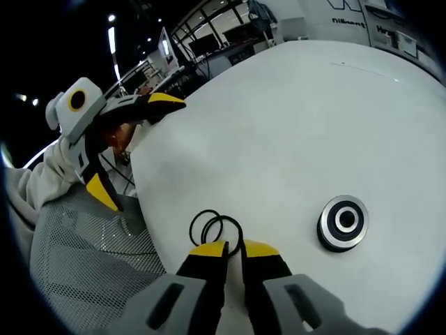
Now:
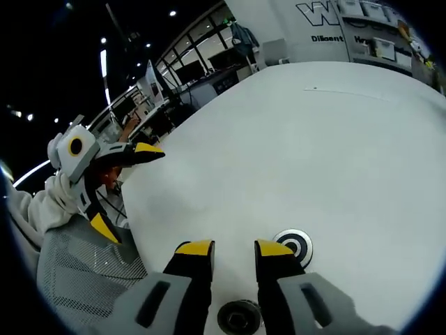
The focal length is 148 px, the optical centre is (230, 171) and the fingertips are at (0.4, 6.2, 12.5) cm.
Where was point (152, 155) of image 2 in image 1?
[170, 106]
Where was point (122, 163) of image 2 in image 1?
[133, 119]
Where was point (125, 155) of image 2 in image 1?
[136, 107]
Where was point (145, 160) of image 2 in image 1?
[160, 115]
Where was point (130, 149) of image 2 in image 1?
[143, 98]
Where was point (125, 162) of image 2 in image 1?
[136, 117]
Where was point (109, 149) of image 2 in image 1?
[118, 102]
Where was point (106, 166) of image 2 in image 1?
[113, 124]
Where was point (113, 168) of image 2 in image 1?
[121, 126]
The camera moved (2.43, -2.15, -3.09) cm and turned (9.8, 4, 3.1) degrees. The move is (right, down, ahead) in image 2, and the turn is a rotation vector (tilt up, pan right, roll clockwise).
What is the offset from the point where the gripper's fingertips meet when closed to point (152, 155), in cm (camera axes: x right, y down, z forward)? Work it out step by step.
In image 1: (170, 106)
Lens distortion: too large to triangulate
Estimated depth ≈ 19.6 cm
Right of the camera ≈ -11.5 cm
Down from the camera ≈ -2.3 cm
Offset = (right, down, depth) - fingertips = (-11.5, -2.3, 19.6) - (0.4, 6.2, 12.5) = (-11.9, -8.5, 7.1) cm
Between the fingers? no
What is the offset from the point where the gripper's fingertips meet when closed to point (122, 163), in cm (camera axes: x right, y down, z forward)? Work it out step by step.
In image 1: (133, 119)
Lens distortion: too large to triangulate
Estimated depth ≈ 19.1 cm
Right of the camera ≈ -17.3 cm
Down from the camera ≈ -1.2 cm
Offset = (right, down, depth) - fingertips = (-17.3, -1.2, 19.1) - (0.4, 6.2, 12.5) = (-17.7, -7.4, 6.6) cm
Between the fingers? no
